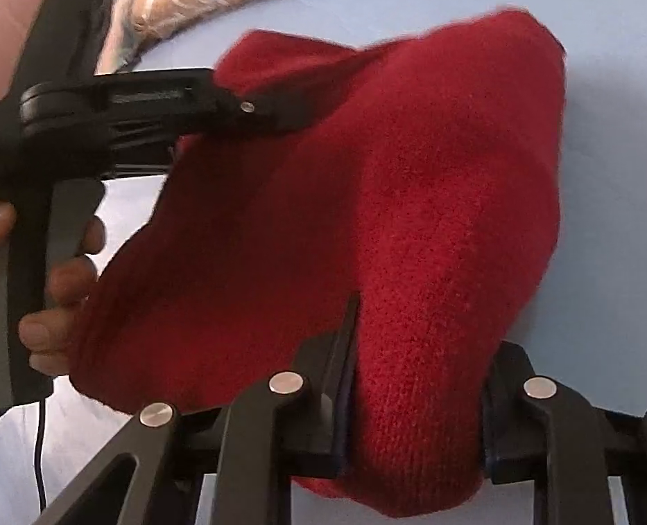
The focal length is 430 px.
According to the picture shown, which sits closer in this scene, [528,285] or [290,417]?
[290,417]

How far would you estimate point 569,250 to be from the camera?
180mm

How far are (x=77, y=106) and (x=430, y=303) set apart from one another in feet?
0.44

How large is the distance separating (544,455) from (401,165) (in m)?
0.09

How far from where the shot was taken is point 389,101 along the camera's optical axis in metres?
0.14

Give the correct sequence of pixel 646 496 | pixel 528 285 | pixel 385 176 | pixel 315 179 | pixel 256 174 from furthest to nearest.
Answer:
pixel 256 174
pixel 315 179
pixel 385 176
pixel 528 285
pixel 646 496

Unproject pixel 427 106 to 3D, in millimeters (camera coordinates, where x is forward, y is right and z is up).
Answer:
(125, 32, 49)

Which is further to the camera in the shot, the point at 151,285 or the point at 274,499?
the point at 151,285

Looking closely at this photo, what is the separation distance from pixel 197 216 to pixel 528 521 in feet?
0.60

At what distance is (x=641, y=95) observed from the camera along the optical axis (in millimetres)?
198

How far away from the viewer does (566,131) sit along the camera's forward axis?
0.22 meters

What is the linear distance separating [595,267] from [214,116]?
0.18 meters

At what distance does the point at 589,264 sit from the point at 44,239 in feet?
0.81

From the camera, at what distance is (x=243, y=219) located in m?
0.16

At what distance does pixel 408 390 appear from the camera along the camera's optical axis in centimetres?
8.7

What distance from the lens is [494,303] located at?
9.5cm

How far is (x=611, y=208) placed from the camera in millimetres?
177

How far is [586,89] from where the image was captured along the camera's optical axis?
0.22 metres

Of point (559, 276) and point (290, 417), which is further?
point (559, 276)

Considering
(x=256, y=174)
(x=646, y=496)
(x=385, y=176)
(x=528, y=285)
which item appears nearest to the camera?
(x=646, y=496)

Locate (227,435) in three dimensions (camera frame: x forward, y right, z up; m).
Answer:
(0.070, -0.018, -0.031)

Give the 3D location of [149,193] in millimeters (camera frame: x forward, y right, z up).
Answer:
(429, -189, 67)

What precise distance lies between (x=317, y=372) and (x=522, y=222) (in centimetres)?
6.6
